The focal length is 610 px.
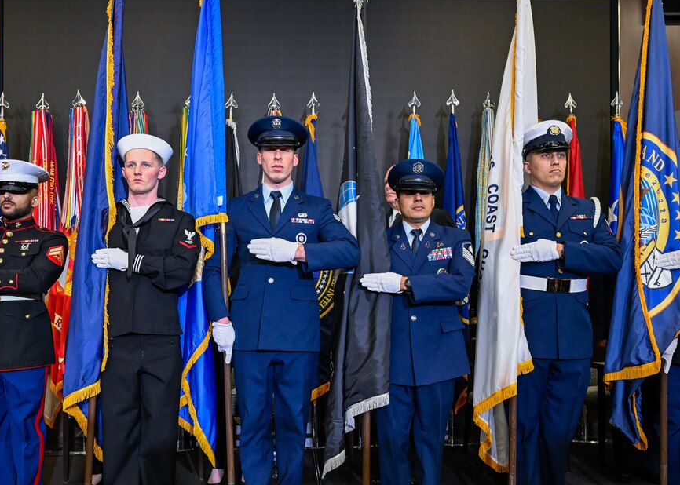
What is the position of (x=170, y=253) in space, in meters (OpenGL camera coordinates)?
(-0.77, -0.05, -2.74)

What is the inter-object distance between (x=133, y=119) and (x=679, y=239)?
3.58 metres

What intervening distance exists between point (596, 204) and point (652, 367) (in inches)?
34.1

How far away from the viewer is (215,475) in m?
3.55

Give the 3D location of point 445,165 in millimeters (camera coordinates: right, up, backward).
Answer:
(819, 601, -4817)

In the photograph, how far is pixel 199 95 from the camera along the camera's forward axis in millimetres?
3109

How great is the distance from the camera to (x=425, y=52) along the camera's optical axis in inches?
193

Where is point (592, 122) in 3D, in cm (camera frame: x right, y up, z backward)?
(198, 95, -494)

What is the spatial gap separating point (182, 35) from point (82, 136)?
1166mm

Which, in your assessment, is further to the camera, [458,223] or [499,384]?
[458,223]

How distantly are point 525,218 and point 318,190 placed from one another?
1.65m

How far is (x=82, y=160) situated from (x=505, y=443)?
3313 mm

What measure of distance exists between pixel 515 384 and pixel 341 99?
280cm

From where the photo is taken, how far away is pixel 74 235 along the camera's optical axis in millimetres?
3983

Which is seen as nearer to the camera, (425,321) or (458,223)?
(425,321)

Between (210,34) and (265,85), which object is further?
(265,85)

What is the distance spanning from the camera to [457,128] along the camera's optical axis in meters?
4.83

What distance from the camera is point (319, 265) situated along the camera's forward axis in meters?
2.66

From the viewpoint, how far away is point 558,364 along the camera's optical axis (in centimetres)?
291

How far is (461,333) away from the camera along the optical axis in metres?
2.85

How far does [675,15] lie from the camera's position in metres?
4.97
